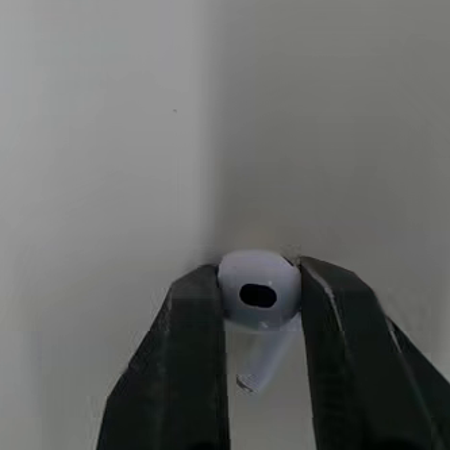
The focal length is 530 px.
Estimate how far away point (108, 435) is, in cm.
6.5
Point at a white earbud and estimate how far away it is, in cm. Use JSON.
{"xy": [261, 284], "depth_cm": 9.3}
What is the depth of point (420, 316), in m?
0.104
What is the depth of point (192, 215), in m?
0.096
